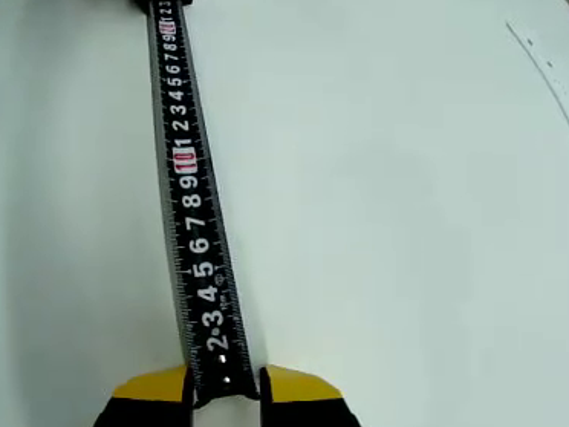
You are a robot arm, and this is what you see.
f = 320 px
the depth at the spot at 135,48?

Roughly 16.6cm.

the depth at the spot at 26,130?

Roughly 13.9cm.

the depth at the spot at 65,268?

Roughly 12.2cm.

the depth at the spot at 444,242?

Roughly 15.5cm.

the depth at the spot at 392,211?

Roughly 15.5cm.

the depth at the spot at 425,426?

Roughly 12.5cm.

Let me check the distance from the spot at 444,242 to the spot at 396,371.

Roughly 6.9cm in a straight line.

